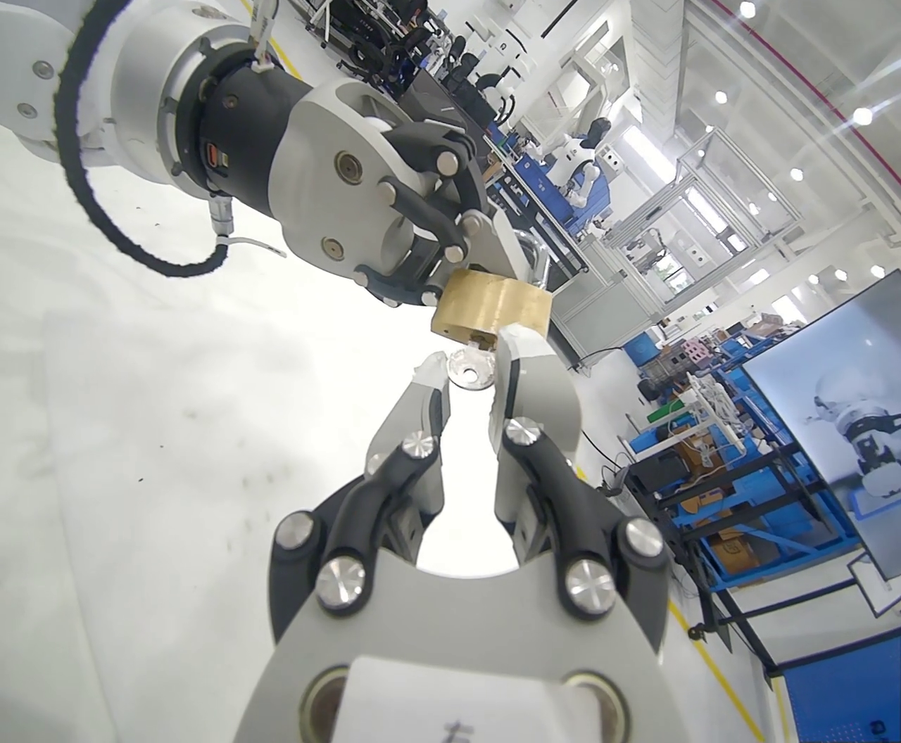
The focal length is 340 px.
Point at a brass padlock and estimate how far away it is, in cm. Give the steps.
Position in the image: (480, 302)
Opposite edges: (440, 299), (549, 326)
Size in pixels = √((549 - 440)² + (326 - 299)²) = 112 px
Actual size ≈ 5.0 cm
Distance from the camera = focal length × actual size / size in pixels = 340 × 5.0 / 112 = 15.2 cm
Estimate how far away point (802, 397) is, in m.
1.53
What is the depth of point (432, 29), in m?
3.76
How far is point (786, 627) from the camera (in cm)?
208.4
